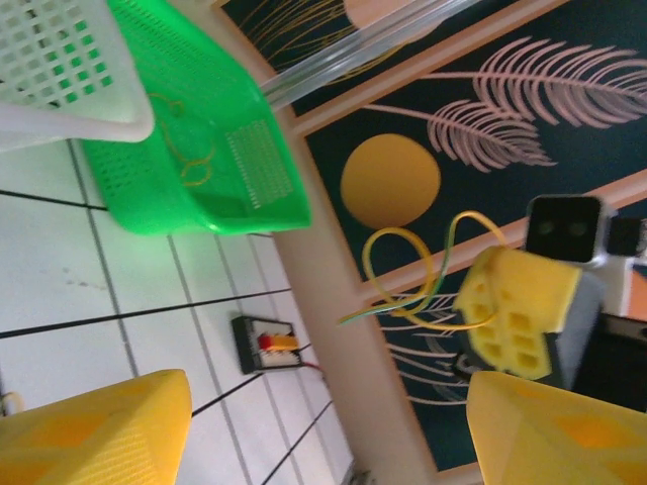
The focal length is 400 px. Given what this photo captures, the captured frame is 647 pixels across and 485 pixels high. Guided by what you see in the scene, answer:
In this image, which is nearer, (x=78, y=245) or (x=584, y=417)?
(x=584, y=417)

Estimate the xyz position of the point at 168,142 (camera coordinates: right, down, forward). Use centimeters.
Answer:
(-19.2, -12.7, 49.8)

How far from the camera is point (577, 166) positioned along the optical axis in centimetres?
64.7

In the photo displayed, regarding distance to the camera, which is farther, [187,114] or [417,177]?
[417,177]

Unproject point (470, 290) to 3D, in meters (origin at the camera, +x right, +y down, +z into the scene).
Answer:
(0.070, 0.022, 0.188)

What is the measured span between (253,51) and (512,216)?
523 millimetres

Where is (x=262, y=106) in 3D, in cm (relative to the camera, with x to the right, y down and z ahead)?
(-9.6, -22.4, 64.6)

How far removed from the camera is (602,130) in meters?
0.639

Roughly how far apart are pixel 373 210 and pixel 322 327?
239 millimetres

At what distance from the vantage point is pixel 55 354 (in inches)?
10.43

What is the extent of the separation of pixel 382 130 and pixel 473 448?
58.1 centimetres

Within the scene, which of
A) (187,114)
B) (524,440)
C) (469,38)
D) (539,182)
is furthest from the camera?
(469,38)

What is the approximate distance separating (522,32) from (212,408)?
29.58 inches

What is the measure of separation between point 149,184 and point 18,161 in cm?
9.2

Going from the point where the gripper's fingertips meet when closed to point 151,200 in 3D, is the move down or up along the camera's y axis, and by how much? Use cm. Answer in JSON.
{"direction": "up", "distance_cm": 7.1}

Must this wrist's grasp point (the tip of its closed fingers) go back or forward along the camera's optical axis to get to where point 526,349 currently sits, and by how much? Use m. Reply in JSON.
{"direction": "forward", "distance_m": 0.087}

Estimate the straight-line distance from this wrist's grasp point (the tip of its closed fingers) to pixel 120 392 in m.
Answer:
0.044

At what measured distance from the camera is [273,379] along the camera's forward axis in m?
0.520

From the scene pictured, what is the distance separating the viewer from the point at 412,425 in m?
0.701

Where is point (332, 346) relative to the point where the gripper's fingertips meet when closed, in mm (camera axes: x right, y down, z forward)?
(18, 155, 654)

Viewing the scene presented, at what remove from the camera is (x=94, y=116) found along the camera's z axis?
282 millimetres

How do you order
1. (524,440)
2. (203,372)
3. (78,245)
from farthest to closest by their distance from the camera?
1. (203,372)
2. (78,245)
3. (524,440)

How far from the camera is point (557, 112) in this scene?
65.9 centimetres

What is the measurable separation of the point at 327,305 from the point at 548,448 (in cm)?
69.8

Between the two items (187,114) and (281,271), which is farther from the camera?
(281,271)

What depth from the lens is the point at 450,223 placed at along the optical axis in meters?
0.704

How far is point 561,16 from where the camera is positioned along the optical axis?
663 millimetres
